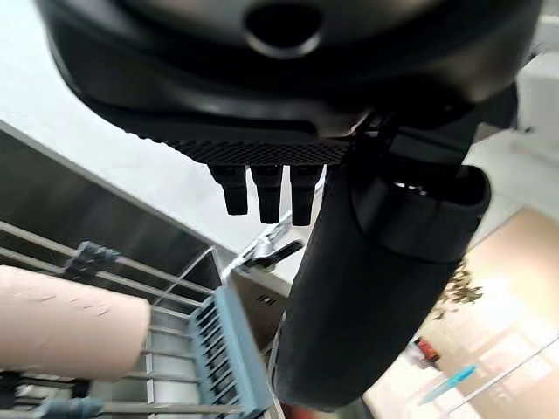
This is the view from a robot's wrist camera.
1. So how far away from us is the point at column 34, row 325 in this picture?
Approx. 181 mm
2. Any idea how far the point at column 114, row 197 is from the point at column 418, row 216?
Approx. 479 mm
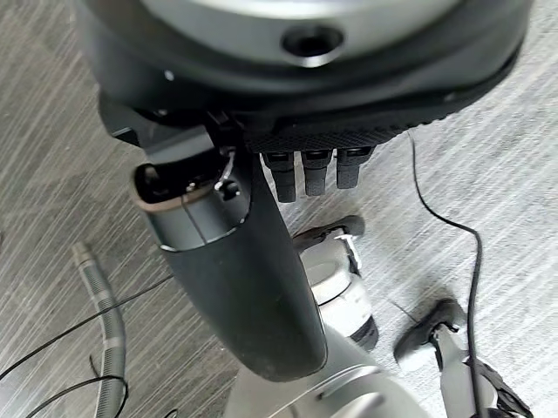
3. So how far away from us is the point at column 313, row 213 in this picture?
Approx. 619 mm
4. Any idea how far the point at column 424, row 289 is from the point at column 540, row 49?
Approx. 539 mm
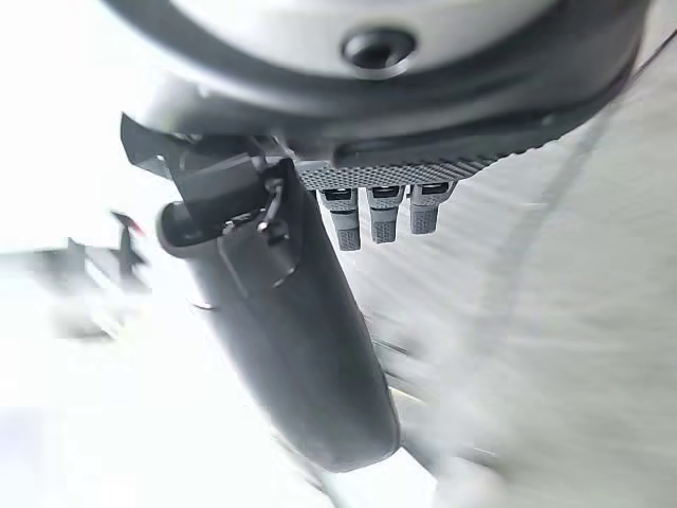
5. So how far away from us is the point at column 655, row 142 in this picture?
Approx. 468 mm
6. Any idea how far the point at column 655, row 142 is from the point at column 315, row 457?
Approx. 654 mm
